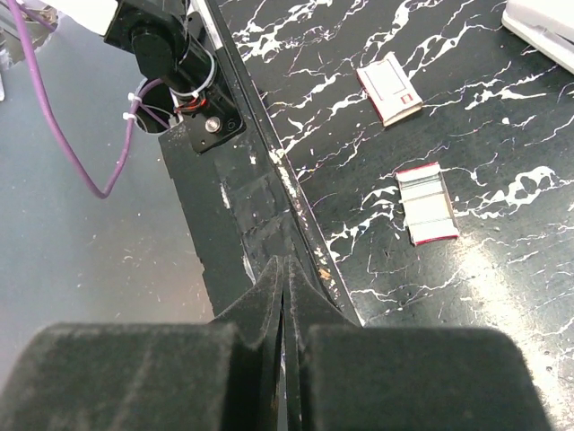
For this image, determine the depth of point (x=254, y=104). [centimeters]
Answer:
40.9 centimeters
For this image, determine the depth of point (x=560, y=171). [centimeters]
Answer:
29.2 centimeters
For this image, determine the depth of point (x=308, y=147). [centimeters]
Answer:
37.5 centimeters
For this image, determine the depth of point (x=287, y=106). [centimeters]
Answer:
39.4 centimeters
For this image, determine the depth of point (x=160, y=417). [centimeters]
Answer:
2.9 centimeters
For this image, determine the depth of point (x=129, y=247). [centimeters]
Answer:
42.7 centimeters
